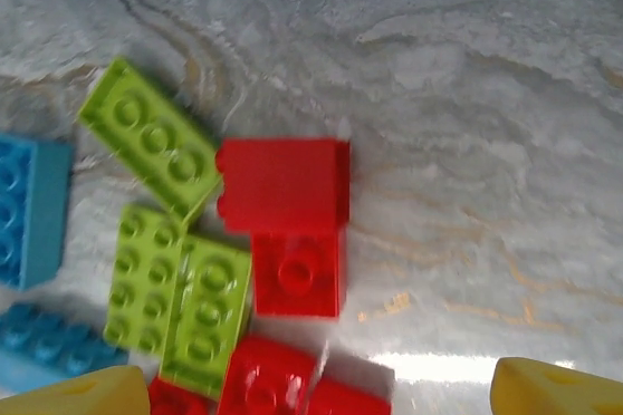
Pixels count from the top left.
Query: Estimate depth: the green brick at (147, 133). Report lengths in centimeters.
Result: About 18 cm
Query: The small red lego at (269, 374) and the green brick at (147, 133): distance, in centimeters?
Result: About 11 cm
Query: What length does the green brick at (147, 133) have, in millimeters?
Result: About 65 mm
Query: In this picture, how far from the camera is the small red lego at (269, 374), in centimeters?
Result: About 17 cm
